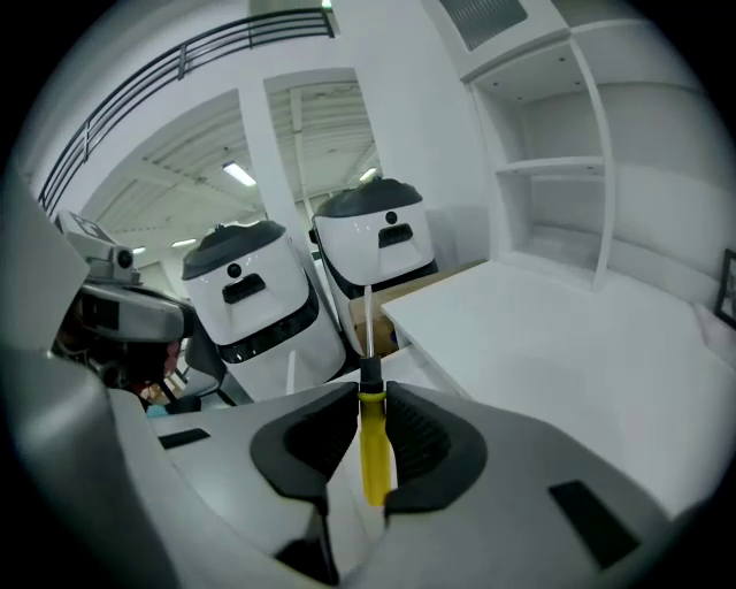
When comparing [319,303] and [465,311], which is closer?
[465,311]

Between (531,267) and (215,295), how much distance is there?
104.9cm

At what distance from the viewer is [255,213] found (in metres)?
3.92

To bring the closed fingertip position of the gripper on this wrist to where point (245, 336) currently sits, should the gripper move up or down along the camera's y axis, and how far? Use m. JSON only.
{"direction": "down", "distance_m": 0.107}

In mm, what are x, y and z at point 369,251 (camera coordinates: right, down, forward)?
(-12, -197, 727)

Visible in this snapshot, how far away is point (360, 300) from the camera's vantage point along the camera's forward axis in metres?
0.62

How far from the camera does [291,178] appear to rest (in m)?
3.36

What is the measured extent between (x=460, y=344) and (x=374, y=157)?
476.2 centimetres

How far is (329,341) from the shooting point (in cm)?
90.7

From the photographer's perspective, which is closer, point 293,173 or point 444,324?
point 444,324

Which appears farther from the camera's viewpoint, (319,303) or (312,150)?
(312,150)

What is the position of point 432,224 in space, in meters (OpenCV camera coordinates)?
(0.385, -0.464, 1.029)

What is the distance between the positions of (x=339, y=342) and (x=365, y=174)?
4.30m

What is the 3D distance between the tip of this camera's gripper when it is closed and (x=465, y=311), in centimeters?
27.0

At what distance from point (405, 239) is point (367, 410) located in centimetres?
76.3

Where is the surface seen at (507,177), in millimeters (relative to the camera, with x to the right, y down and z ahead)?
(375, -333, 353)

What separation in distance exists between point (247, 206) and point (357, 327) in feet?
16.70

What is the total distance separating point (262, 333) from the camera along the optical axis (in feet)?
2.15

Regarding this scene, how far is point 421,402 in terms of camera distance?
0.08 metres

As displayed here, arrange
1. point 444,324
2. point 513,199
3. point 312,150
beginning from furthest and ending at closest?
point 312,150 > point 513,199 > point 444,324

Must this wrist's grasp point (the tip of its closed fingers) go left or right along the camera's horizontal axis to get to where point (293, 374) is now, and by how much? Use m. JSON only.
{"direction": "left", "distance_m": 0.139}

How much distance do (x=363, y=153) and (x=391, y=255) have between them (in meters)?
4.32

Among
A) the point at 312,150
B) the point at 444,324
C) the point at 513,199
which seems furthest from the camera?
the point at 312,150

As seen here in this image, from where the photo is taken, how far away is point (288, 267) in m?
0.71

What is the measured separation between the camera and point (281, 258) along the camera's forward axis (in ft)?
2.23

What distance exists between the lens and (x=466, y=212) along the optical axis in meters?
0.75

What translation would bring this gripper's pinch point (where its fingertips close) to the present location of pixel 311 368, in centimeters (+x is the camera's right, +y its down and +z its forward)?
(-30.6, 31.0, 71.7)
